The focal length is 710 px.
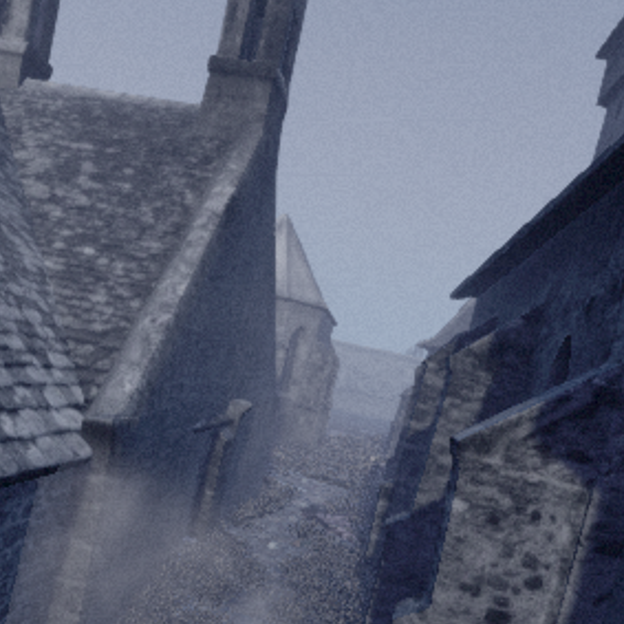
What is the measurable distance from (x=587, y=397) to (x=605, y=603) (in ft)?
6.26

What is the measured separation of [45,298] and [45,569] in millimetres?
3892

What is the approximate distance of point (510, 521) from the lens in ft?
22.0

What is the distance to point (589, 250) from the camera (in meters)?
9.30

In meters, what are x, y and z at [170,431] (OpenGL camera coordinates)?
(-2.19, -1.86, -10.50)

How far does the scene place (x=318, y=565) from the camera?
14.2m

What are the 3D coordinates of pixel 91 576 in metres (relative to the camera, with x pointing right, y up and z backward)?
(-2.61, -3.12, -7.72)

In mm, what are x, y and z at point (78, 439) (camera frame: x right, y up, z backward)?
(-2654, -1456, -7604)

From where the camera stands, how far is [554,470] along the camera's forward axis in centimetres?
673

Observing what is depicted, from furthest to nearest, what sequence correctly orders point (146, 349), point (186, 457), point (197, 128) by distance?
point (197, 128) > point (186, 457) > point (146, 349)

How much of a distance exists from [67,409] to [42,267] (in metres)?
3.30

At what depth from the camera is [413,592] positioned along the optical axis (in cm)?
1078

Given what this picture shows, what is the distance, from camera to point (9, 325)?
26.2 feet

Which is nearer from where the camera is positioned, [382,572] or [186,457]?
[382,572]

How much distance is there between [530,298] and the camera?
40.5 ft

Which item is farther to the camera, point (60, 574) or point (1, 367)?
point (60, 574)

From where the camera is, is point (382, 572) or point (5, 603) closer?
point (5, 603)

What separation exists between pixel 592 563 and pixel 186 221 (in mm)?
8039

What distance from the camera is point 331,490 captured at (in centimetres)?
2626

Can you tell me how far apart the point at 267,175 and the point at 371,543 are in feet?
26.7

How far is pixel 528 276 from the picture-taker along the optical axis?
43.1ft

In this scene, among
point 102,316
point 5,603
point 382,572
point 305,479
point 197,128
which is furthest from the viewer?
point 305,479

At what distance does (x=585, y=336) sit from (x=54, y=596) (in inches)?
269
